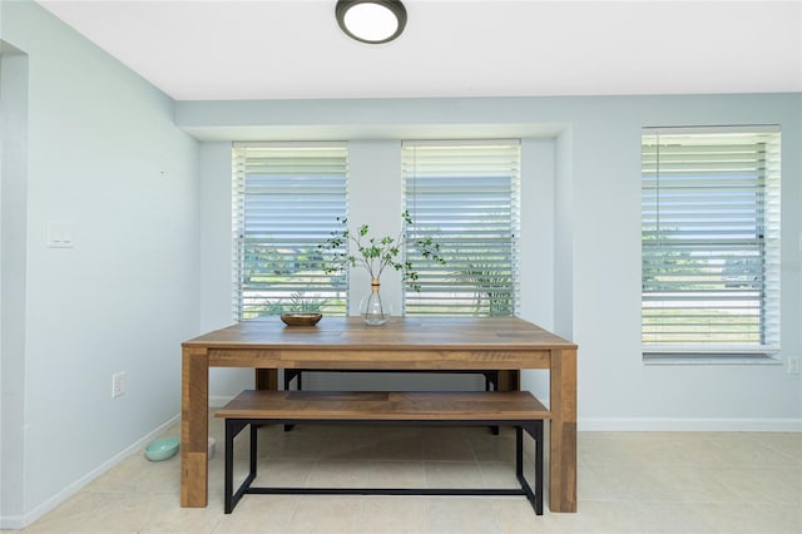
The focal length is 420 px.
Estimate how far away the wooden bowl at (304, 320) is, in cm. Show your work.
Edges: (280, 318), (321, 318)
Actual size: about 23.9 cm
Size in the image = 321 - 280 = 41 px
Depth = focal length * actual size / size in the image = 420 * 23.9 / 41 = 244.8 cm
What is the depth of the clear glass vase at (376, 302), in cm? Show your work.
Edges: (371, 278), (385, 323)
Actual size: about 27.3 cm
Size in the image = sqrt((385 - 371)^2 + (323 - 278)^2) = 47 px
Depth = focal length * actual size / size in the image = 420 * 27.3 / 47 = 244.0 cm
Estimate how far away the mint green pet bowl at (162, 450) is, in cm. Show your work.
Edges: (144, 453), (180, 445)
Actual size: about 21.0 cm
Size in the image = sqrt((180 - 144)^2 + (453 - 445)^2) = 37 px
Depth = focal length * actual size / size in the image = 420 * 21.0 / 37 = 238.4 cm
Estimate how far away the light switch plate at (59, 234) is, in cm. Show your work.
Edges: (60, 221), (60, 248)
Actual size: about 12.5 cm
Size in the image = 248 - 221 = 27 px
Depth = focal length * actual size / size in the image = 420 * 12.5 / 27 = 194.4 cm
